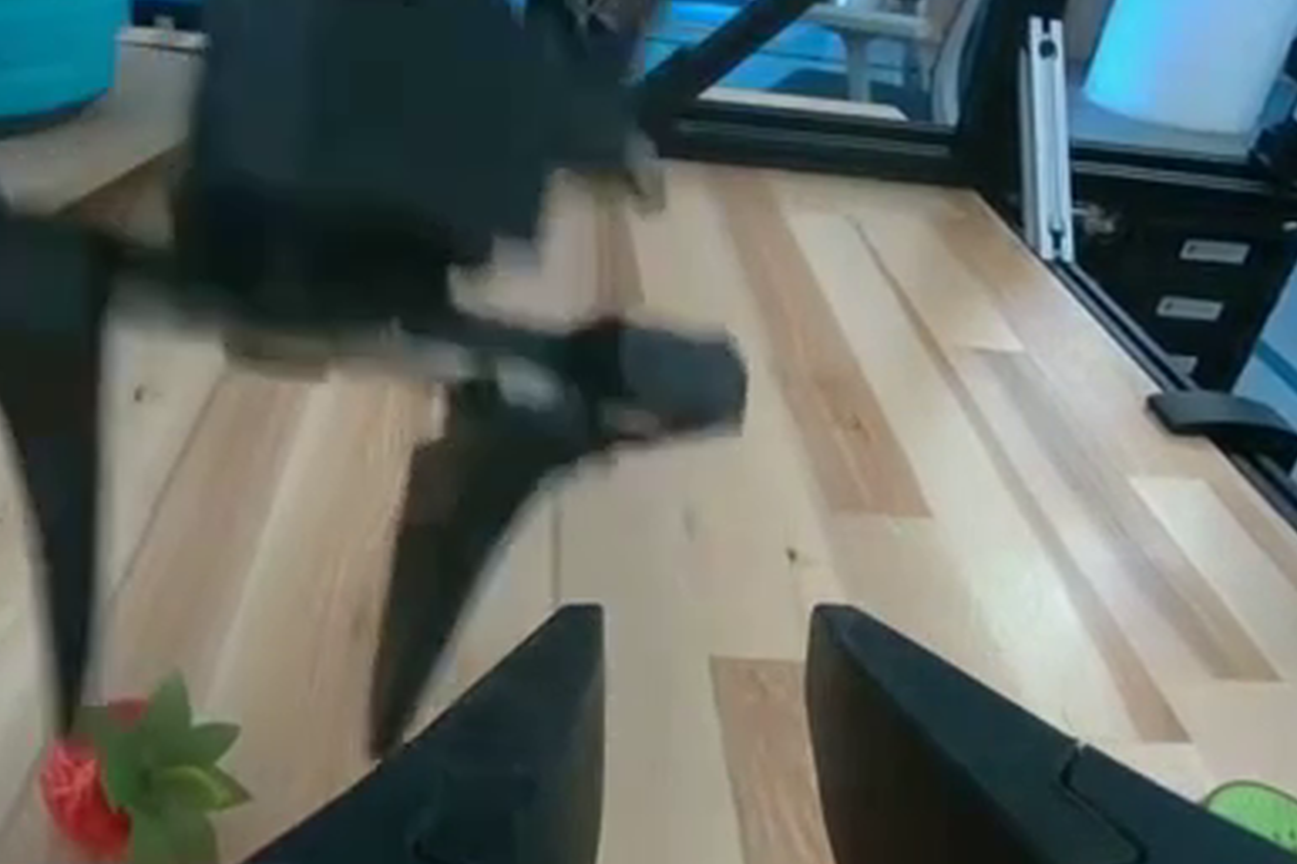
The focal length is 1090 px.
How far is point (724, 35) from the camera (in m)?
0.648
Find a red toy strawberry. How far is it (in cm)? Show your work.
Position in the image: (136, 784)
Edges: (42, 773), (226, 773)
Apparent span = 226 - 42 = 184 px
Real span: about 3.6 cm
Depth = focal length * real span / apparent span = 1090 * 3.6 / 184 = 21.3 cm
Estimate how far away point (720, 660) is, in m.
0.307
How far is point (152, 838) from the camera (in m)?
0.227
